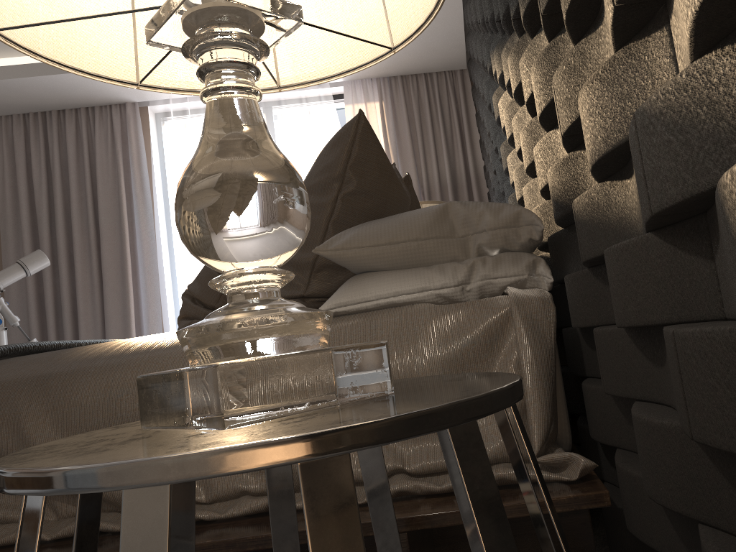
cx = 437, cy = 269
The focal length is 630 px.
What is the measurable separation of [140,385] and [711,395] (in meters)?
0.50

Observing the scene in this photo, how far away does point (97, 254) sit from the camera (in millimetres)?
4409

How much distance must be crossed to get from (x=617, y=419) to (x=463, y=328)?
12.3 inches

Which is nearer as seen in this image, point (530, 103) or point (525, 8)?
point (525, 8)

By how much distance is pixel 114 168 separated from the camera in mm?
4529

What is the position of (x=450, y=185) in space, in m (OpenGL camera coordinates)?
(0.09, 0.62, -4.66)

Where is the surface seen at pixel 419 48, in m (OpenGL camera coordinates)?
(-0.12, 1.54, -4.39)

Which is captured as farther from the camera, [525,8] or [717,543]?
[525,8]

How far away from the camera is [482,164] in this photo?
4.74m

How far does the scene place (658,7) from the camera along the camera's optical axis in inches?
23.5

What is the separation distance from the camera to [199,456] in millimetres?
368

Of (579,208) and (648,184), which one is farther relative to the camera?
(579,208)

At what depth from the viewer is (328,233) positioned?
5.21 ft

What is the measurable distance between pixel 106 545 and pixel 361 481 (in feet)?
1.37

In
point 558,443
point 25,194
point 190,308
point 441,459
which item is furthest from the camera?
point 25,194

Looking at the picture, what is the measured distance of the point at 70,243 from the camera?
4.45 meters

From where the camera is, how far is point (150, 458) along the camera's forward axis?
37 centimetres

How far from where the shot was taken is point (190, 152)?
15.3 feet

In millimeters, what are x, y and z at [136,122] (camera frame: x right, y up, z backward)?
(-2189, 1072, -4606)

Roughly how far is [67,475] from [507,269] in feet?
3.06

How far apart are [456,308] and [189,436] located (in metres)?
0.77

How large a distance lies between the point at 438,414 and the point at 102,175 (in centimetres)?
477

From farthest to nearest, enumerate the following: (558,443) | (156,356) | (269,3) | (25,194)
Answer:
(25,194), (156,356), (558,443), (269,3)
